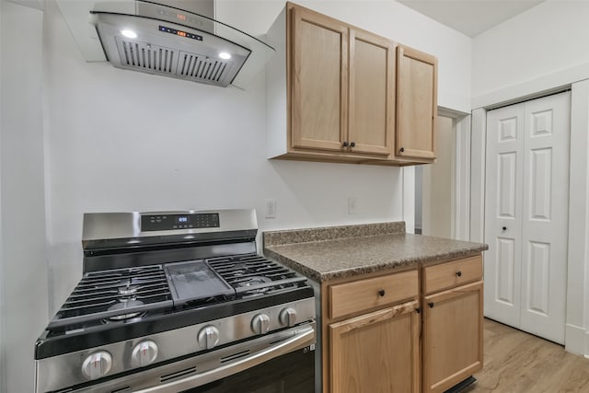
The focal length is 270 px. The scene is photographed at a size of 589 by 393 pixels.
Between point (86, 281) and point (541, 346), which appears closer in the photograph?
point (86, 281)

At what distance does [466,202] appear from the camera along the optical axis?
268 centimetres

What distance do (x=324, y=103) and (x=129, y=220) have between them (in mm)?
1134

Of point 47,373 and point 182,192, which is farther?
point 182,192

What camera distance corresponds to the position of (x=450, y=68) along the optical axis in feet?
8.27

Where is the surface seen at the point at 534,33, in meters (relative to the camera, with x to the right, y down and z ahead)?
(2.00, -1.36, 2.26)

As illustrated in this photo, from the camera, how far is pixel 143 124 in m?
1.36

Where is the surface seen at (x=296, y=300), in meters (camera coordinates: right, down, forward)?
(0.01, 0.39, 1.00)

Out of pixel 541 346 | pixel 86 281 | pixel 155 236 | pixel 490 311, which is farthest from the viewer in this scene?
pixel 490 311

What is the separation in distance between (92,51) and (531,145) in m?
3.07

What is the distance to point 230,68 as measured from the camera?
1.31 metres

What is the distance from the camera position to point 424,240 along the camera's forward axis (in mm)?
1812

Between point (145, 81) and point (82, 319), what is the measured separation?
44.1 inches

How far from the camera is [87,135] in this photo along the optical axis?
126 centimetres

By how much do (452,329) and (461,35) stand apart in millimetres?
2640

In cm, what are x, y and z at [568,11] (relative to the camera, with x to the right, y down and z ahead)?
(208, -141, 206)

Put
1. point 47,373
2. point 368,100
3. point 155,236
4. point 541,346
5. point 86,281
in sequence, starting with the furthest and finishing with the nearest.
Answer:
point 541,346, point 368,100, point 155,236, point 86,281, point 47,373

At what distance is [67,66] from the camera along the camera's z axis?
4.00ft

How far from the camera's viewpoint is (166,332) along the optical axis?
0.77 m

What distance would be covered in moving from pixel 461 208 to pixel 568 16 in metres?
1.67

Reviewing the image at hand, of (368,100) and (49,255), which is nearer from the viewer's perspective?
(49,255)

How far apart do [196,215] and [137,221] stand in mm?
261

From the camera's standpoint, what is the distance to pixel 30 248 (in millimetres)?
1096
